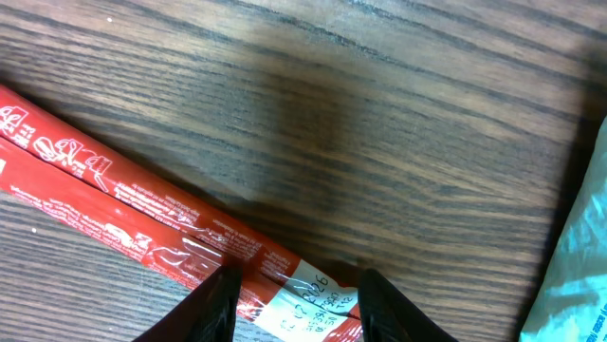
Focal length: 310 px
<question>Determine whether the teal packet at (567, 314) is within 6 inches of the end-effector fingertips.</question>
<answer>Yes</answer>
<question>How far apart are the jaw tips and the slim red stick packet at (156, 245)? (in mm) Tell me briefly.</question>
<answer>The slim red stick packet at (156, 245) lies roughly 46 millimetres from the fingertips.</answer>
